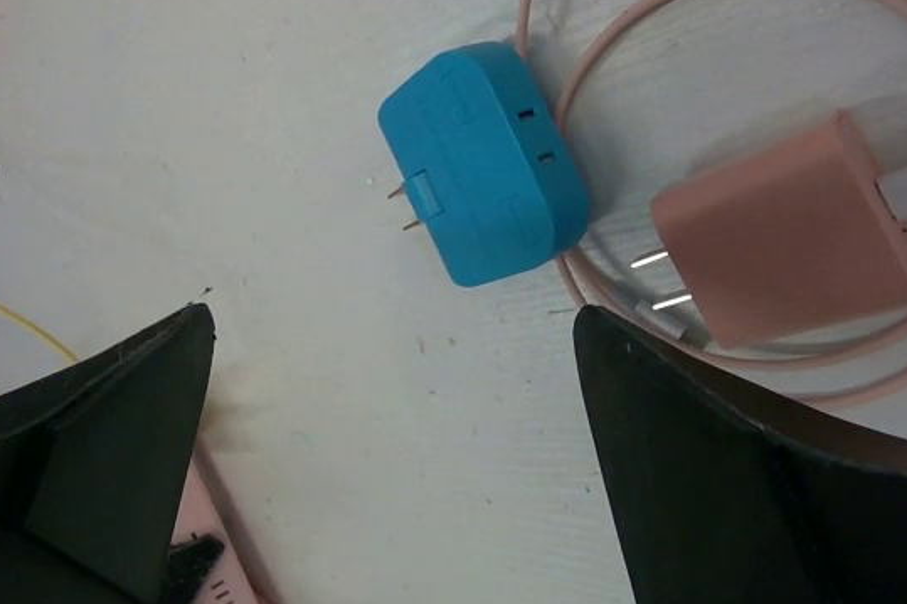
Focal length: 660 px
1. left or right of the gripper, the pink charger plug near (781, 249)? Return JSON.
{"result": "right"}
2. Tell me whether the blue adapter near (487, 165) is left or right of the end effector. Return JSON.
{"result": "right"}
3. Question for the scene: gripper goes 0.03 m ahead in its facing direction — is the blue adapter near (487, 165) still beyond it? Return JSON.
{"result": true}
